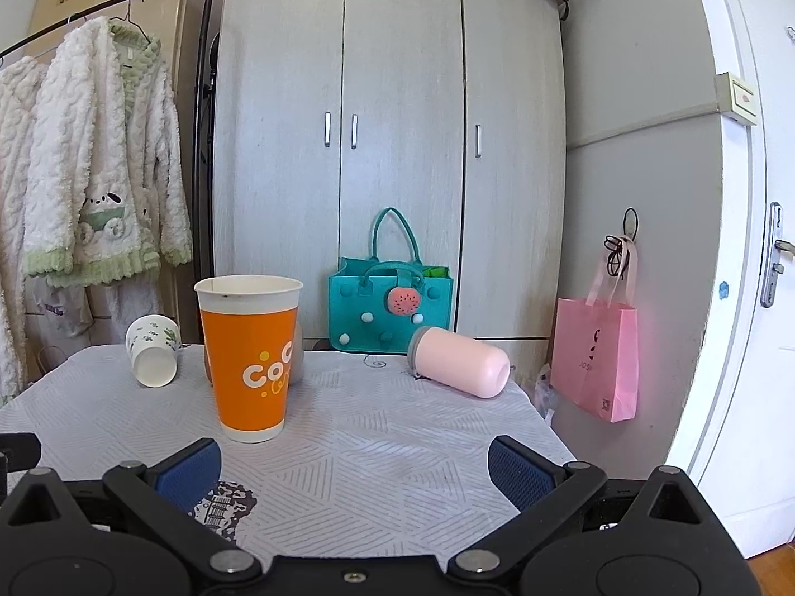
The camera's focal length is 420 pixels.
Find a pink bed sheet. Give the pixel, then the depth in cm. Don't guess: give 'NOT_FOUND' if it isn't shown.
NOT_FOUND
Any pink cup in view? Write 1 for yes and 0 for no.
1
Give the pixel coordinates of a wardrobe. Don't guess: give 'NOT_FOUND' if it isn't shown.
393,153
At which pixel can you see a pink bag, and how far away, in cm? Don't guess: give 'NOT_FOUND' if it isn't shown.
597,360, 87.0 centimetres
